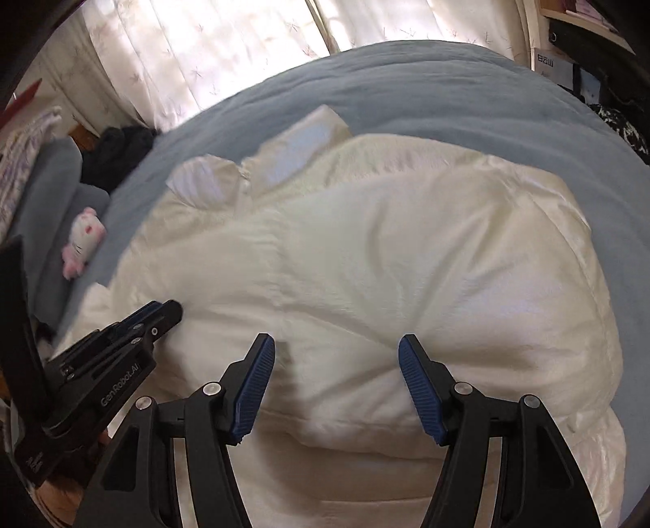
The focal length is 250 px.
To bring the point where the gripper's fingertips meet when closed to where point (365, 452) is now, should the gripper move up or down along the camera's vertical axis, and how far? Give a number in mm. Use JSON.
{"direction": "down", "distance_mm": 66}

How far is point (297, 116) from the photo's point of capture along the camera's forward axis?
14.75 inches

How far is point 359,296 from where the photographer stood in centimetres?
16.8

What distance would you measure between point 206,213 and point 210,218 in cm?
1.3

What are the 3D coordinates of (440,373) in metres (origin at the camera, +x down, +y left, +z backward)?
(0.037, -0.043, -0.084)

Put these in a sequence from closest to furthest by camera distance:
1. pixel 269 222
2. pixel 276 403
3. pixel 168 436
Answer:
pixel 168 436 < pixel 276 403 < pixel 269 222

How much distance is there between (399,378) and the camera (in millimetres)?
132

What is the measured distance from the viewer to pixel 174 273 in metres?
0.229

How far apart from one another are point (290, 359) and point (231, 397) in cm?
8.4

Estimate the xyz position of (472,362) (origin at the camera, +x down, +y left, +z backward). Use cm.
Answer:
(5.1, -8.4, -12.4)

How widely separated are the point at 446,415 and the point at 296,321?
12.2cm

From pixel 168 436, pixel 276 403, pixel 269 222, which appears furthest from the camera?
pixel 269 222

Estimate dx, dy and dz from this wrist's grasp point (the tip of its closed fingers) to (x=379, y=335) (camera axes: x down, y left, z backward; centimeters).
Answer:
(0.0, -3.0, -2.2)

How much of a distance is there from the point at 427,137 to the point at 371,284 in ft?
0.738

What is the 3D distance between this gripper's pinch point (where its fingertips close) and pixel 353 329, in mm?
32

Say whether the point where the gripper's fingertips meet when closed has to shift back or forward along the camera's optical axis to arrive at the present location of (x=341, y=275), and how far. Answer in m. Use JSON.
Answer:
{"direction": "forward", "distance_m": 0.051}

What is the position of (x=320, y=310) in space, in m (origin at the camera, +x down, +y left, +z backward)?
(0.023, 0.006, -0.170)

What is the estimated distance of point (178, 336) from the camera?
186 millimetres

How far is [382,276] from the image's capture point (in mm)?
170

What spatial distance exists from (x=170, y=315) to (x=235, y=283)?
6.8 centimetres

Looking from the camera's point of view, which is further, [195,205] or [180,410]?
[195,205]

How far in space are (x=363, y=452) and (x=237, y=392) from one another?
0.092m

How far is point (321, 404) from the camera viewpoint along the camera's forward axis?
136 mm

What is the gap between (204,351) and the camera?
0.173 meters

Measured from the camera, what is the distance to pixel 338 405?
0.133 meters

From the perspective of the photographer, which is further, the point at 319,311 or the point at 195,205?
the point at 195,205
